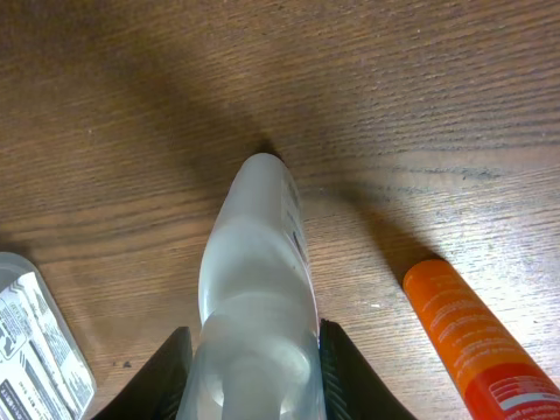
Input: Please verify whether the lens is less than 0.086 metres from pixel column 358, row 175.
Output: No.
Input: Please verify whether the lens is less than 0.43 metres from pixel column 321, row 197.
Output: Yes.
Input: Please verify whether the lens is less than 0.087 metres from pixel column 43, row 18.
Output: No.
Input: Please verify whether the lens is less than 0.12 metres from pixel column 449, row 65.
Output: No.
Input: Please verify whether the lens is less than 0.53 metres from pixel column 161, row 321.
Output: Yes.
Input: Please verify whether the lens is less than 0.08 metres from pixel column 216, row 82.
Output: No.
